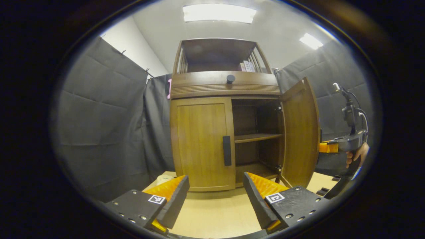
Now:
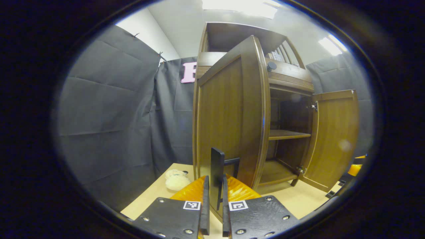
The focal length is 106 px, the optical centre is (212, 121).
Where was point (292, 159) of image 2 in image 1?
[272, 160]
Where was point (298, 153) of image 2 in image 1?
[276, 156]
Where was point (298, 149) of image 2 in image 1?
[275, 149]
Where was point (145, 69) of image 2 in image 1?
[134, 87]
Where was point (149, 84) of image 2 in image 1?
[139, 101]
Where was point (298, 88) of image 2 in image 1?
[261, 94]
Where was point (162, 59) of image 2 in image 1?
[149, 75]
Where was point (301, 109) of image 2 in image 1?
[271, 112]
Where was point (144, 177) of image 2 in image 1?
[141, 184]
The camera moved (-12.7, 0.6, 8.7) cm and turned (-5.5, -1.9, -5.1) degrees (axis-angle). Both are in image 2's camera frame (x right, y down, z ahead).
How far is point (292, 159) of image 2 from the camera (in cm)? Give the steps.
In image 1: (272, 160)
Lens distortion: too large to triangulate
Estimated depth ≈ 50.3 cm
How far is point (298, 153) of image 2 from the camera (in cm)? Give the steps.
In image 1: (276, 156)
Lens distortion: too large to triangulate
Estimated depth ≈ 45.8 cm
